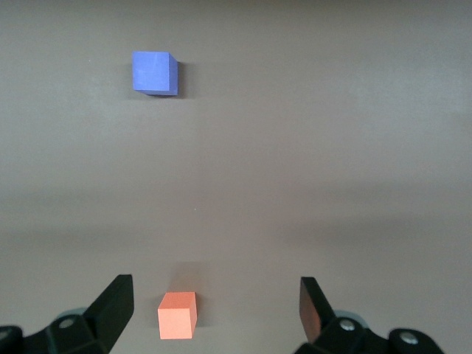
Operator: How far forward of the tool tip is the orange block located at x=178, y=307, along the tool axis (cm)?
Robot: 35
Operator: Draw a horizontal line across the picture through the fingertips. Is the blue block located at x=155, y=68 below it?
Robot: no
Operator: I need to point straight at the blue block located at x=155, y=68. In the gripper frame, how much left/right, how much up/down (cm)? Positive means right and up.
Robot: (-12, 20)
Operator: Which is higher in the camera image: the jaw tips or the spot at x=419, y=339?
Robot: the jaw tips
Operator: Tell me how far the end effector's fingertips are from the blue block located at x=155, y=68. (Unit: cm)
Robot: 39
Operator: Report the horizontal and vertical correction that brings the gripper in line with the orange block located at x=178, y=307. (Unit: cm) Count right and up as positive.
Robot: (-10, -23)
